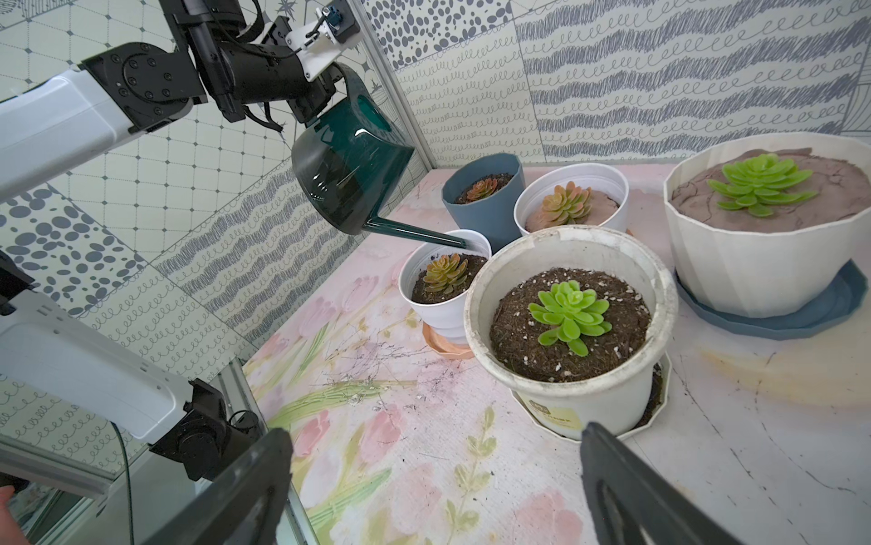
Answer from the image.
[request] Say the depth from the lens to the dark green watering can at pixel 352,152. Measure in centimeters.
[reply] 40.7 centimeters
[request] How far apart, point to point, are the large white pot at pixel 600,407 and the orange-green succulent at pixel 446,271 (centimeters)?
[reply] 22.6 centimeters
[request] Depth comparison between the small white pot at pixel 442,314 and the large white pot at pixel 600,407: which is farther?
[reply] the small white pot
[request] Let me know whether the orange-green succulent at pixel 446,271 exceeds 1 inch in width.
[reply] yes
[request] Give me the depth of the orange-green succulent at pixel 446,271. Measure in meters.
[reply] 0.407 meters
